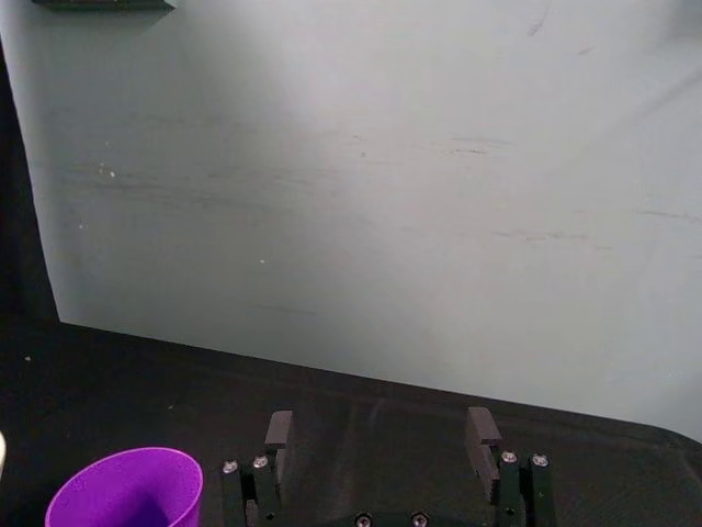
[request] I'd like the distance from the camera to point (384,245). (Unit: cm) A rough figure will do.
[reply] Maybe 76 centimetres.
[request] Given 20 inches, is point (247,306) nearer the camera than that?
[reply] No.
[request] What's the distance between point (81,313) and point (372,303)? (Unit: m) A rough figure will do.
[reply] ~0.66 metres
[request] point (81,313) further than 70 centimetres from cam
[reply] Yes.
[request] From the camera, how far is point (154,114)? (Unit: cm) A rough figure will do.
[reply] Roughly 80 centimetres.
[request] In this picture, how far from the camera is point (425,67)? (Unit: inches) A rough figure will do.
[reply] About 27 inches.
